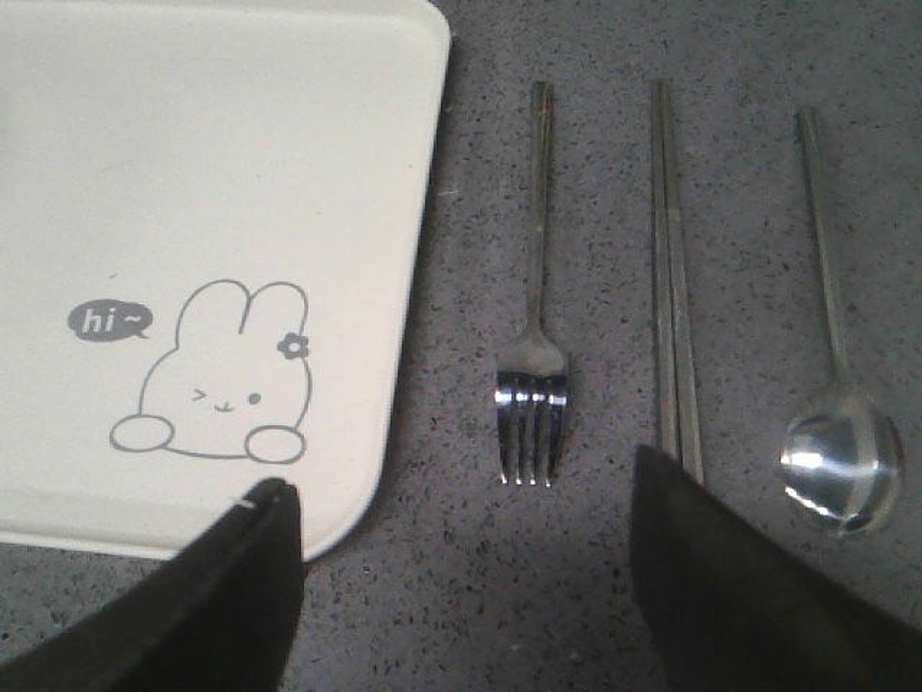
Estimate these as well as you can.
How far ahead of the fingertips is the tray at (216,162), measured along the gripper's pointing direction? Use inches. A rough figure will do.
8
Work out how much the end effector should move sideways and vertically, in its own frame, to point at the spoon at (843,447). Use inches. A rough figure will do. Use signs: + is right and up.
(5, -2)
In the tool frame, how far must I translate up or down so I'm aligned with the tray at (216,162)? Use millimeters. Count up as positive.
31
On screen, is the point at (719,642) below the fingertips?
yes
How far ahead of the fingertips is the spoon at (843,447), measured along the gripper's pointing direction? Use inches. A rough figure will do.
4
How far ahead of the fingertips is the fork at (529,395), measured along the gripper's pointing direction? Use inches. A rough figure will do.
5
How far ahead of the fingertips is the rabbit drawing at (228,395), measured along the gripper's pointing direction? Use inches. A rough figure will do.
5
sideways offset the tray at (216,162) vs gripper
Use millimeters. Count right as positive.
-107
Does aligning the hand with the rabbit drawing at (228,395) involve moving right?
no
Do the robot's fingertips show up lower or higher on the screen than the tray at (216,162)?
lower
